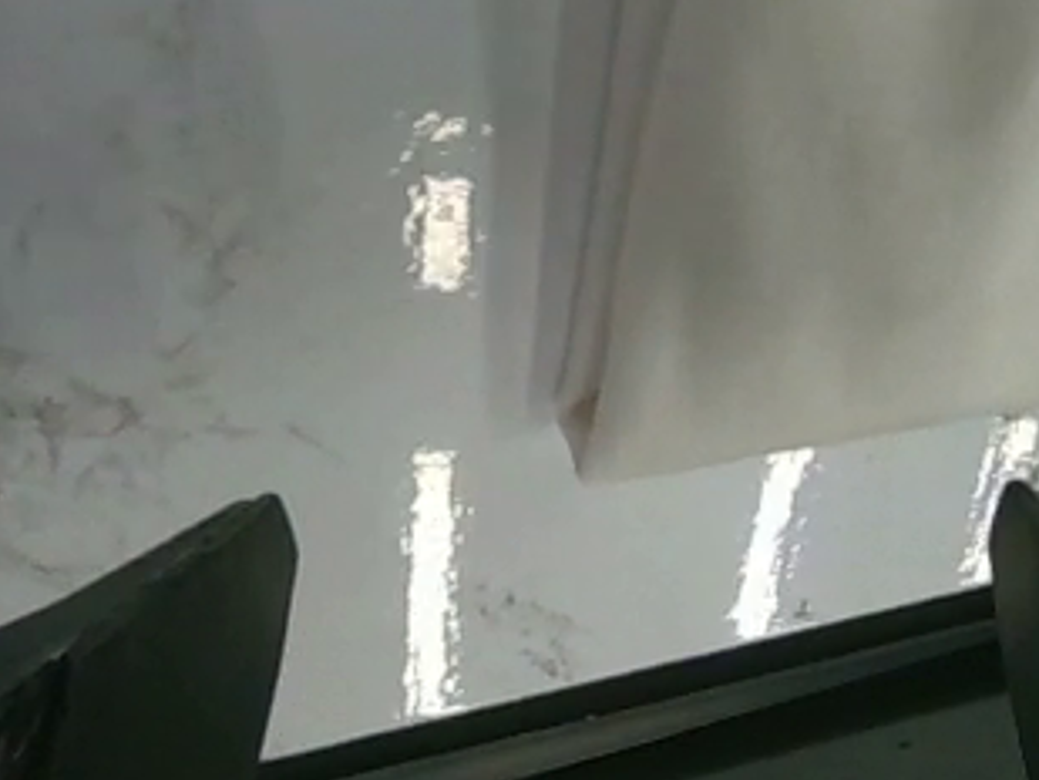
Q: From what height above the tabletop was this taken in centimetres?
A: ~15.4 cm
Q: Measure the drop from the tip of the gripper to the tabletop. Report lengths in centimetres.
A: ~4.9 cm
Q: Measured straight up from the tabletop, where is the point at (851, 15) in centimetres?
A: ~2.2 cm
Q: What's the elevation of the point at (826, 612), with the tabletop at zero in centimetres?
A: ~0.0 cm
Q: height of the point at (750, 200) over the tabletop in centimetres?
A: ~2.0 cm
